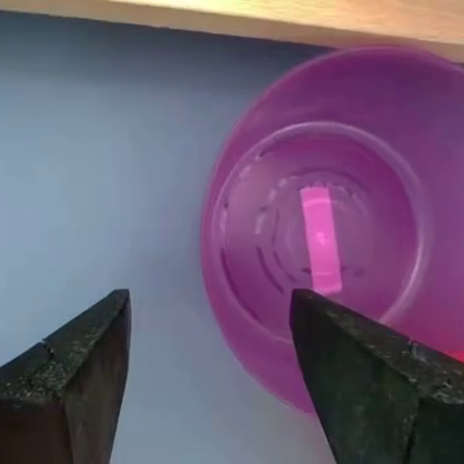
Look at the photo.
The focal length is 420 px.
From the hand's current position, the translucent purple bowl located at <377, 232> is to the right.
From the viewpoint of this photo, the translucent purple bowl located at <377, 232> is 0.178 m away.
